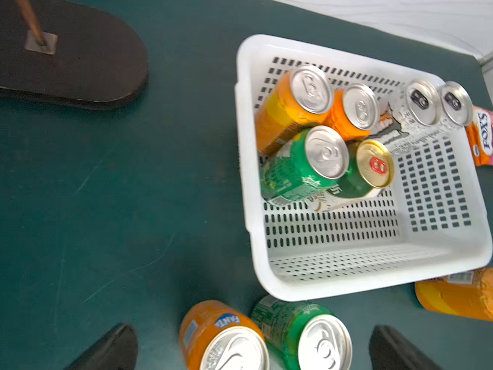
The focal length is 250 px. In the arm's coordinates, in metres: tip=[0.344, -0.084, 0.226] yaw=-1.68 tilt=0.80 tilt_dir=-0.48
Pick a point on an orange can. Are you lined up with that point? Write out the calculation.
Orange can: pixel (221, 341)
Spot straight below the gripper: (189, 294)
Error right in the picture ≈ 0.012 m
Error up in the picture ≈ -0.023 m
Picture right, in the arm's axes = (cos(yaw), sin(yaw)) = (cos(-1.68), sin(-1.68)) = (-0.109, -0.994)
Picture up, in the arm's axes = (-sin(yaw), cos(yaw)) = (0.994, -0.109)
Move = error right × picture right + error up × picture up = 0.012 × (-0.109, -0.994) + (-0.023) × (0.994, -0.109) = (-0.024, -0.009) m
Goal = tip + move = (0.344, -0.084) + (-0.024, -0.009) = (0.320, -0.093) m
Length of the move = √((-0.024)² + (-0.009)²) = 0.026 m
Lined up (within 0.02 m)? 0.026 ≥ 0.02, so no
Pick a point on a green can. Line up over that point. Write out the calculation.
Green can: pixel (306, 334)
Spot straight below the gripper: (189, 294)
Error right in the picture ≈ 0.086 m
Error up in the picture ≈ -0.026 m
Picture right, in the arm's axes = (cos(yaw), sin(yaw)) = (cos(-1.68), sin(-1.68)) = (-0.109, -0.994)
Picture up, in the arm's axes = (-sin(yaw), cos(yaw)) = (0.994, -0.109)
Move = error right × picture right + error up × picture up = 0.086 × (-0.109, -0.994) + (-0.026) × (0.994, -0.109) = (-0.035, -0.083) m
Goal = tip + move = (0.344, -0.084) + (-0.035, -0.083) = (0.309, -0.167) m
Length of the move = √((-0.035)² + (-0.083)²) = 0.090 m
Already lined up (within 0.02 m)? 0.090 ≥ 0.02, so no
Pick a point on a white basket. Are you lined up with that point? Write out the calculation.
White basket: pixel (410, 235)
Spot straight below the gripper: (189, 294)
Error right in the picture ≈ 0.348 m
Error up in the picture ≈ 0.075 m
Picture right, in the arm's axes = (cos(yaw), sin(yaw)) = (cos(-1.68), sin(-1.68)) = (-0.109, -0.994)
Picture up, in the arm's axes = (-sin(yaw), cos(yaw)) = (0.994, -0.109)
Move = error right × picture right + error up × picture up = 0.348 × (-0.109, -0.994) + 0.075 × (0.994, -0.109) = (0.037, -0.354) m
Goal = tip + move = (0.344, -0.084) + (0.037, -0.354) = (0.381, -0.438) m
Length of the move = √(0.037² + (-0.354)²) = 0.356 m
Lined up (within 0.02 m)? 0.356 ≥ 0.02, so no
